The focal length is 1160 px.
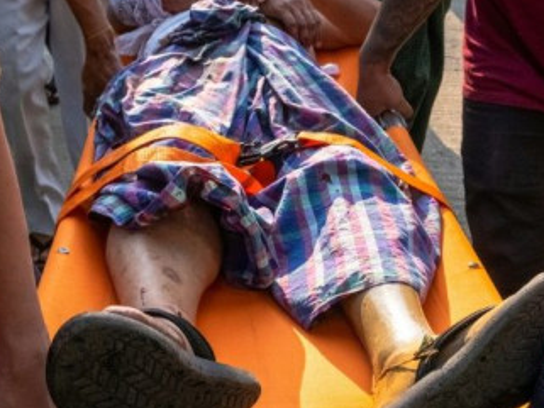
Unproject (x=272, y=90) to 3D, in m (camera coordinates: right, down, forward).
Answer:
(0.00, -0.32, 3.27)

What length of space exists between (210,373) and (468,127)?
1.19m

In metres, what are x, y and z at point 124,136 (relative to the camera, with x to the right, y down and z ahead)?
(-0.39, -0.18, 3.06)

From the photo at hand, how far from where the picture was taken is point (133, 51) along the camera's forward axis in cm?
389

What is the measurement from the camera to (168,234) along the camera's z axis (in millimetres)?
2543

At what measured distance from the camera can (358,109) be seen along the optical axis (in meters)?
3.15

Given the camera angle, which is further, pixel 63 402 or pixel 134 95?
pixel 134 95

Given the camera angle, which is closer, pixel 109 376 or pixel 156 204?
pixel 109 376

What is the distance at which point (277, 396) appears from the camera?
220 cm

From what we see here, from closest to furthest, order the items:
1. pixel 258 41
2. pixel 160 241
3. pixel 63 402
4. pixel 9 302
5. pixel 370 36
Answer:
pixel 9 302 → pixel 63 402 → pixel 160 241 → pixel 370 36 → pixel 258 41

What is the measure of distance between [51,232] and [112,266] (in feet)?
4.63

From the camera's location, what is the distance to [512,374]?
160 centimetres

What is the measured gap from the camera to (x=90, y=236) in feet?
8.72

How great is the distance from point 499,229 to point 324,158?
1.50 feet

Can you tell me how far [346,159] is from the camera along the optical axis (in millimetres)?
2789

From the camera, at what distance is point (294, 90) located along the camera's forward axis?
3.24m

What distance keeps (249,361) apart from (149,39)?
1.64 m

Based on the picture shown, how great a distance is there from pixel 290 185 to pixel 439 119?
2.61 meters

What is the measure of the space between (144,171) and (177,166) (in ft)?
0.28

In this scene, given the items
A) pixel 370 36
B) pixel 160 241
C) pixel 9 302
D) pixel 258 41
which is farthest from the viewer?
pixel 258 41

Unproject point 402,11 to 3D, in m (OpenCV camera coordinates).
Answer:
(0.32, -0.48, 2.86)

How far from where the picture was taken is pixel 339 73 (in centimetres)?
383

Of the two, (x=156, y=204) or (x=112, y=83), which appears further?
(x=112, y=83)
